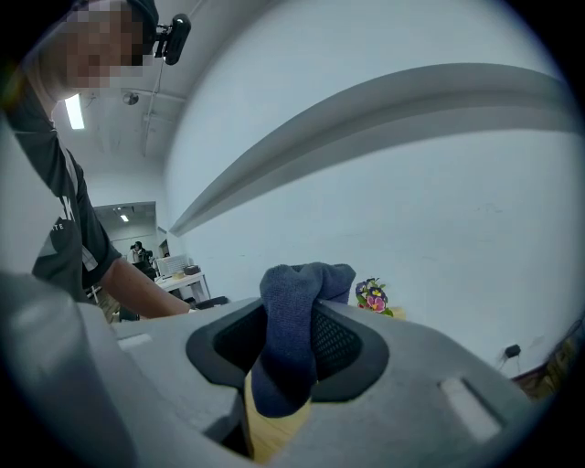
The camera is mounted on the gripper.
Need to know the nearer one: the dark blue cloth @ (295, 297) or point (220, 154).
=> the dark blue cloth @ (295, 297)
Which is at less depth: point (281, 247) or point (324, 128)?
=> point (324, 128)
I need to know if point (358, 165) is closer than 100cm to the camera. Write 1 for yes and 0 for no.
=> 1
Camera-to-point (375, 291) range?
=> 38.9cm
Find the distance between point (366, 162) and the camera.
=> 41.7cm
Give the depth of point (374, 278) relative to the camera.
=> 46.0cm
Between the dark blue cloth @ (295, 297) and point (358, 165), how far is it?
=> 50.2cm
